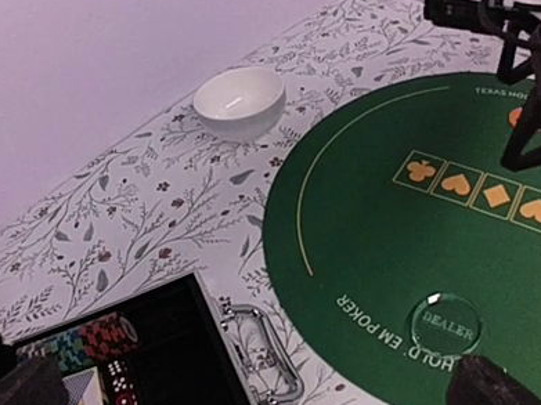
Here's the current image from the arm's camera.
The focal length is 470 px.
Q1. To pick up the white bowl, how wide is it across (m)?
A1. 0.116 m.

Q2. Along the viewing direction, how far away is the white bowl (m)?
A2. 0.622 m.

